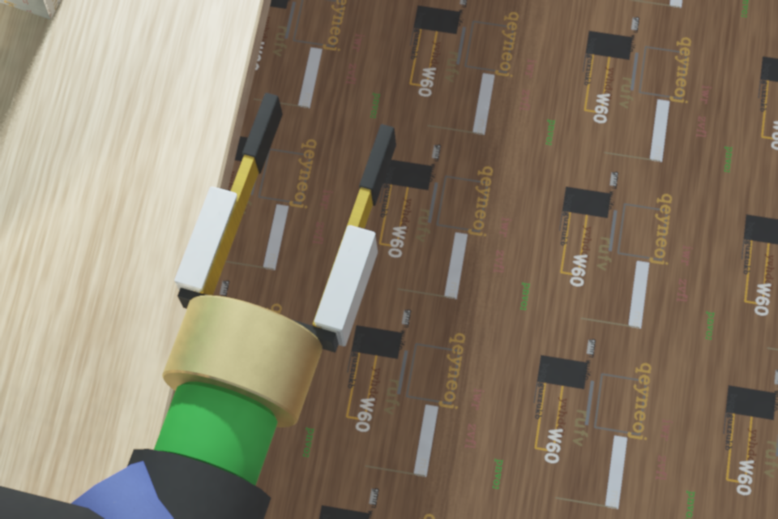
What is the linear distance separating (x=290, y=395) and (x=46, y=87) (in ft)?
1.002

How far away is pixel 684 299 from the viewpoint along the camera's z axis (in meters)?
2.019

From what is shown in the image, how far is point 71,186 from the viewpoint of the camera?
1059 millimetres

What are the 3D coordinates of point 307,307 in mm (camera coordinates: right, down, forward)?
(-96, 57, 2018)

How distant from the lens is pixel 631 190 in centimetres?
207.2

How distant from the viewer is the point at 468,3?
217.2cm

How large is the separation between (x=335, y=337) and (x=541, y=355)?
1091 millimetres

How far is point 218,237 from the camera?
94.0cm

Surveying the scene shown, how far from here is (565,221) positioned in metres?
2.058

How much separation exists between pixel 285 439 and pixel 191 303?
1.053 meters

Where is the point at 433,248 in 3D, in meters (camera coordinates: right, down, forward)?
(0.053, -0.013, 2.046)

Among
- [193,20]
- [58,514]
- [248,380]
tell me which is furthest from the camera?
[193,20]

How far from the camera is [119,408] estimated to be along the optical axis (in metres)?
1.005

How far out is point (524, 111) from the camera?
211.4 cm

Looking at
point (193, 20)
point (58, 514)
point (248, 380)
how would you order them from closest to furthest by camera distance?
point (58, 514)
point (248, 380)
point (193, 20)

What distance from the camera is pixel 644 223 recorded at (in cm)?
205.6

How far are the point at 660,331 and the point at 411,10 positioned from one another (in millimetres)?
520

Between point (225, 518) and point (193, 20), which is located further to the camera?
point (193, 20)

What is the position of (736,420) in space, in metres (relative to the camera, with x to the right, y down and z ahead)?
(0.398, 0.184, 1.963)

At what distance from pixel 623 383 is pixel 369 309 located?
1.013 ft

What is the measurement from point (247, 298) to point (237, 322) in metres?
1.131

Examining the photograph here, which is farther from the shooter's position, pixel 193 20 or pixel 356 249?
pixel 193 20

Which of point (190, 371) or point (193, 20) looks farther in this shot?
point (193, 20)
